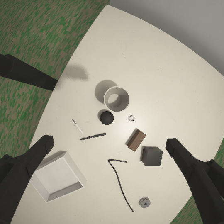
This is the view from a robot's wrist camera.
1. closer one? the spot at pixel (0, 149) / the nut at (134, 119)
the nut at (134, 119)
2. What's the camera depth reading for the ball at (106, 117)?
41.5 centimeters
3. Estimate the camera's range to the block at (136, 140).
42.9 centimeters
